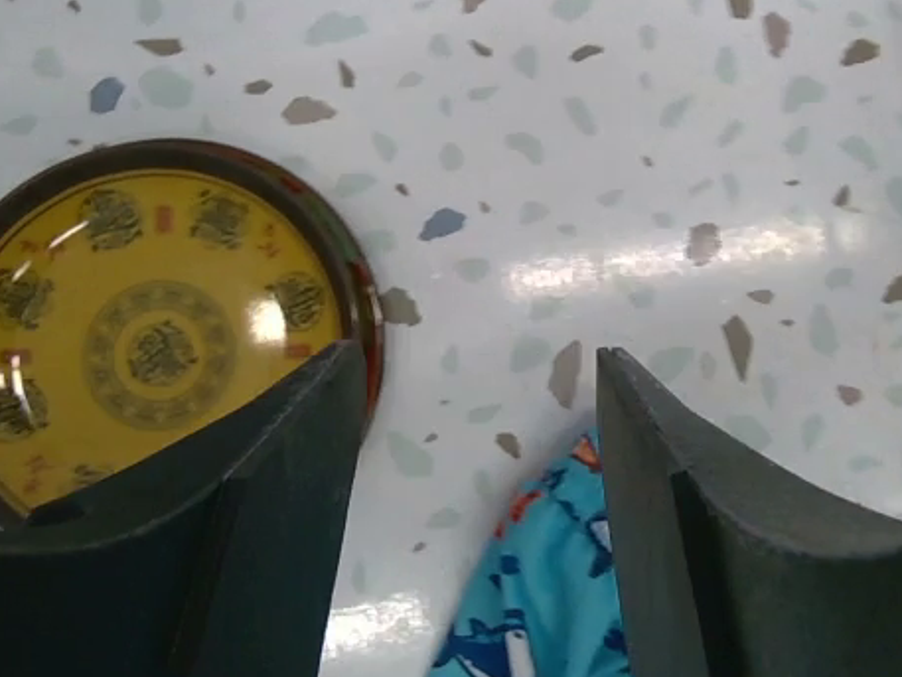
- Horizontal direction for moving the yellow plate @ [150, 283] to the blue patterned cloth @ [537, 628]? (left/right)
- Right
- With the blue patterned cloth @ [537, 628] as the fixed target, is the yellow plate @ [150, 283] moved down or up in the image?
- Down
